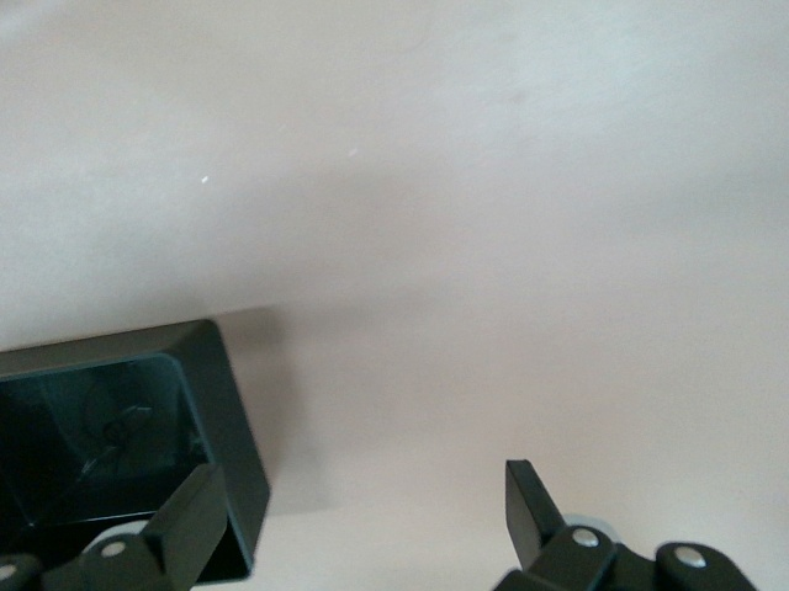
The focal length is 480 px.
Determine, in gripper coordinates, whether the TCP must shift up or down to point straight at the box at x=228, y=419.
Down.
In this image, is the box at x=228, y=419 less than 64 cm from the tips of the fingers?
Yep.
